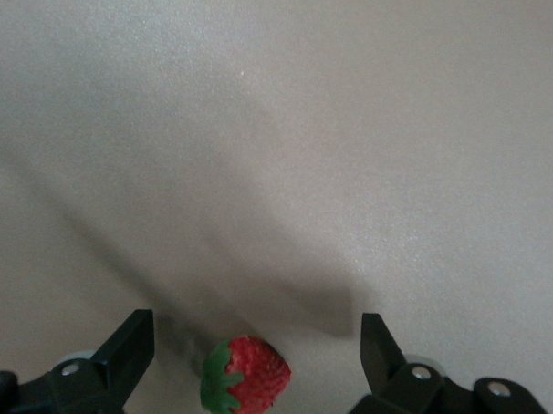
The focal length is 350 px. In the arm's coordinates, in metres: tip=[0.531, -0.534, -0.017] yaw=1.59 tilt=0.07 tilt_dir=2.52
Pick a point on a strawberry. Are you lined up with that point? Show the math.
Strawberry: pixel (245, 375)
Going straight down, the gripper lands at: (258, 332)
Gap right in the picture ≈ -0.004 m
Gap up in the picture ≈ -0.004 m
Picture right, in the arm's axes = (cos(yaw), sin(yaw)) = (cos(1.59), sin(1.59)) = (-0.019, 1.000)
Picture up, in the arm's axes = (-sin(yaw), cos(yaw)) = (-1.000, -0.019)
Move = gap right * picture right + gap up * picture up = -0.004 * (-0.019, 1.000) + (-0.004) * (-1.000, -0.019) = (0.004, -0.004) m
New position = tip + move = (0.531, -0.534) + (0.004, -0.004) = (0.535, -0.538) m
Length of the move = sqrt(0.004^2 + (-0.004)^2) = 0.006 m
Lined up (within 0.02 m)? 0.006 < 0.02, so yes
